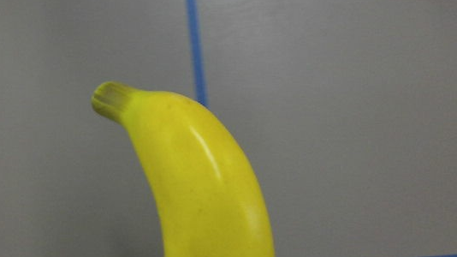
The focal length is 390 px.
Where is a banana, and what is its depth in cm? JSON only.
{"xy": [218, 244], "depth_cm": 13.2}
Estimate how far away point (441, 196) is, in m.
0.360
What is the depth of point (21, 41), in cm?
39.2
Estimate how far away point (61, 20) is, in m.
0.396
